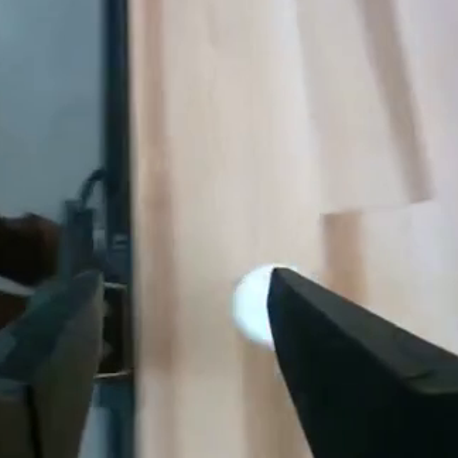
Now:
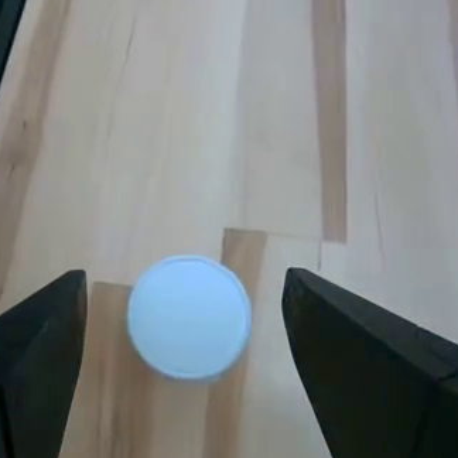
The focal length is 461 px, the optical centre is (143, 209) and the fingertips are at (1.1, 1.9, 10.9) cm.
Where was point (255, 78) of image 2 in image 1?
[318, 82]
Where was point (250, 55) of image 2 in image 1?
[310, 64]
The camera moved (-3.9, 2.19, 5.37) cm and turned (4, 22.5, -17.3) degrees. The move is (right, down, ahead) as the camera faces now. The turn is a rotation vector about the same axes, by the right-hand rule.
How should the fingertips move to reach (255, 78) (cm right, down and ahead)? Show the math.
Same point in image 1: (318, 82)
Lens distortion: small
Corrected for the turn = (318, 82) rotated by (-4, -22.5, 17.3) degrees = (153, 151)
Shift in x = 153 − 255 = -102 px
Pixels from centre = 153 − 143 = 10 px
Depth = (focal length × move right − pixels from centre × move ahead) / shift = (461 × (-3.9) − 10 × 5.37) / (-102) = (-1797.9 − 53.7) / (-102) = -1851.6 / (-102) = 18.2 cm
Right of the camera = (x − centre x) × depth / focal length = (255 − 143) × 18.2 / 461 = 4.4 cm
Down from the camera = (y − centre y) × depth / focal length = (78 − 209) × 18.2 / 461 = -5.2 cm
Offset = (right, down, depth) − fingertips = (4.4, -5.2, 18.2) − (1.1, 1.9, 10.9) = (3.3, -7.1, 7.3) cm
Between the fingers? no
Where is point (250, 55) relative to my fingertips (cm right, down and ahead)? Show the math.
Same point in image 1: (310, 64)
Lens distortion: small
Corrected for the turn = (310, 64) rotated by (-4, -22.5, 17.3) degrees = (151, 133)
Shift in x = 151 − 250 = -99 px
Pixels from centre = 151 − 143 = 8 px
Depth = (focal length × move right − pixels from centre × move ahead) / shift = (461 × (-3.9) − 8 × 5.37) / (-99) = (-1797.9 − 42.96) / (-99) = -1840.86 / (-99) = 18.6 cm
Right of the camera = (x − centre x) × depth / focal length = (250 − 143) × 18.6 / 461 = 4.3 cm
Down from the camera = (y − centre y) × depth / focal length = (55 − 209) × 18.6 / 461 = -6.2 cm
Offset = (right, down, depth) − fingertips = (4.3, -6.2, 18.6) − (1.1, 1.9, 10.9) = (3.2, -8.1, 7.7) cm
Between the fingers? no
